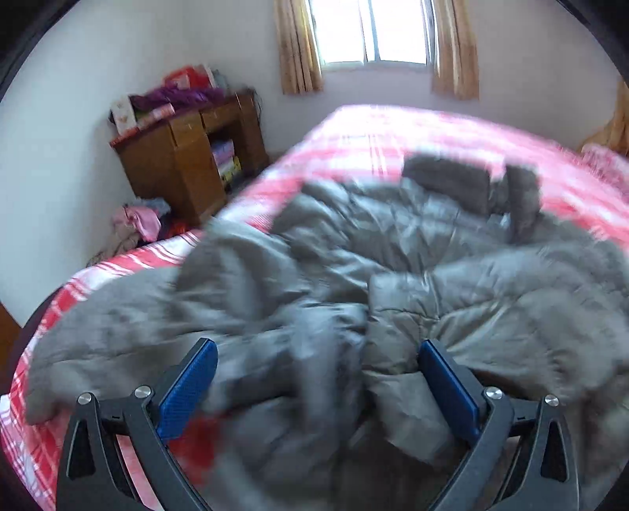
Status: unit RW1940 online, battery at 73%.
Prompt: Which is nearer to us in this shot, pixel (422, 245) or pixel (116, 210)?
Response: Pixel (422, 245).

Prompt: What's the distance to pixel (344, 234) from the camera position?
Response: 183 mm.

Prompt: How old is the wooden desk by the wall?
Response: Can't tell from the photo

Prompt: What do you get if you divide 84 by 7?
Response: Dividing 84 by 7 gives 12.

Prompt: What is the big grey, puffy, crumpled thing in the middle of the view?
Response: A padded jacket

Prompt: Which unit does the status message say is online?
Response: The unit that is online is RW1940.

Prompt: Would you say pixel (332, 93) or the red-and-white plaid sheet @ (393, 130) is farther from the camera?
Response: Pixel (332, 93).

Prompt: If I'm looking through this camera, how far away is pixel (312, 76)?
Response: 1510 mm.

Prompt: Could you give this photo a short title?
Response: Gripper Over a Bedroom Jacket

